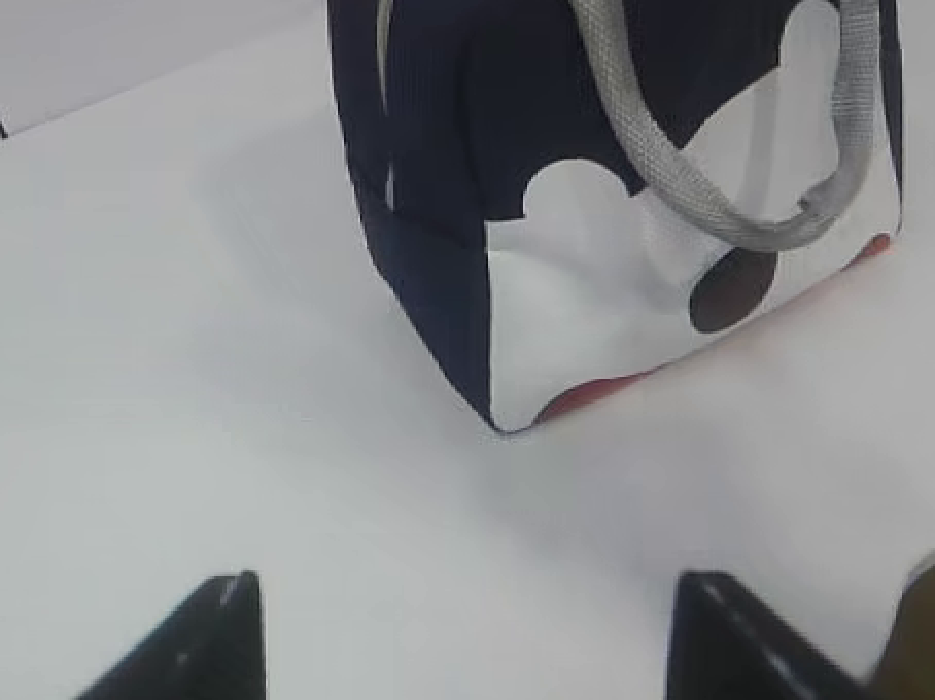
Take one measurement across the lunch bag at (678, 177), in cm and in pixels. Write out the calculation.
True size ~ 24.6 cm
Edges: (351, 177), (903, 177)
Size in the image = 903 - 351 = 552 px
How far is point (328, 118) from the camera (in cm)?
63.0
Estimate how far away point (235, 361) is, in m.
0.500
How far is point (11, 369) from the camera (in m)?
0.519
